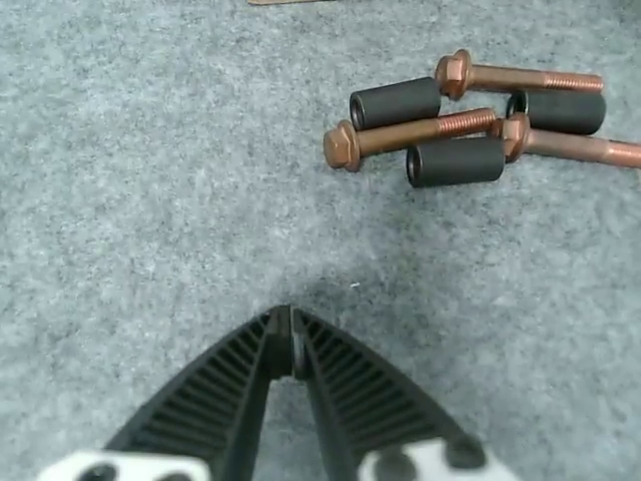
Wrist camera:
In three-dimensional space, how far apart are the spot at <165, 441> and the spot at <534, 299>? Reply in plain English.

It's about 14 cm.

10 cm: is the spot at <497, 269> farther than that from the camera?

yes

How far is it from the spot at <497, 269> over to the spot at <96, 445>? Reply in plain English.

Roughly 15 cm in a straight line.

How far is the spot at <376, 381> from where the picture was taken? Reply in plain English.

Somewhere near 10 cm.

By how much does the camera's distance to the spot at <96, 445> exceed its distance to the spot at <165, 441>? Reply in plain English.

Something like 6 cm.

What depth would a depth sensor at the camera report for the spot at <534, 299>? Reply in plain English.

The depth is 17 cm.

